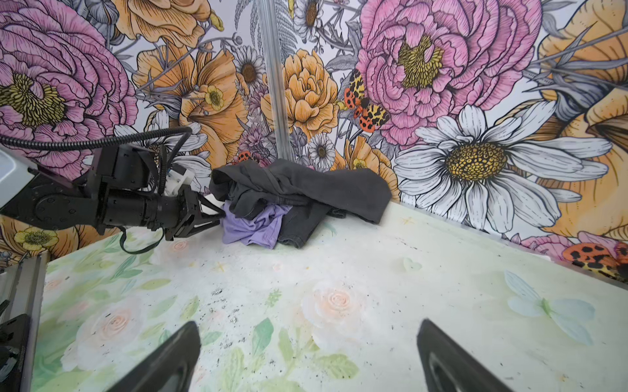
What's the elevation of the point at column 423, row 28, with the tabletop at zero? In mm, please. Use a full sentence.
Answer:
Relative to the tabletop, the height of the point at column 423, row 28 is 352 mm.
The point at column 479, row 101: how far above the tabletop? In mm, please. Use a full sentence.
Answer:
The point at column 479, row 101 is 233 mm above the tabletop.
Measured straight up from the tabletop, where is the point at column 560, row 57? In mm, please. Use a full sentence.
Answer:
Measured up from the tabletop, the point at column 560, row 57 is at 295 mm.
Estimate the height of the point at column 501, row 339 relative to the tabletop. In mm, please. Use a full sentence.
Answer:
Relative to the tabletop, the height of the point at column 501, row 339 is 0 mm.
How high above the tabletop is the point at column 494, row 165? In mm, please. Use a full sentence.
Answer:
The point at column 494, row 165 is 127 mm above the tabletop.
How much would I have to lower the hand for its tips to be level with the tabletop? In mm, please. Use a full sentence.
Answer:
The tool tip's height over the tabletop is 227 mm.
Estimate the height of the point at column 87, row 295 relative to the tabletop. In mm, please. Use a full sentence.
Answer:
Measured up from the tabletop, the point at column 87, row 295 is at 0 mm.
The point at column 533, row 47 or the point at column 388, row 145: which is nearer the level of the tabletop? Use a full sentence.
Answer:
Of the point at column 533, row 47 and the point at column 388, row 145, the point at column 388, row 145 is lower.
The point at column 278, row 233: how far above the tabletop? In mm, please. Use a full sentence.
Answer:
Relative to the tabletop, the height of the point at column 278, row 233 is 19 mm.
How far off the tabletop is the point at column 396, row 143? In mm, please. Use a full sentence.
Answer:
Measured up from the tabletop, the point at column 396, row 143 is at 131 mm.
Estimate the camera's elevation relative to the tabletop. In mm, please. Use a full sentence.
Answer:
The camera is 320 mm above the tabletop.
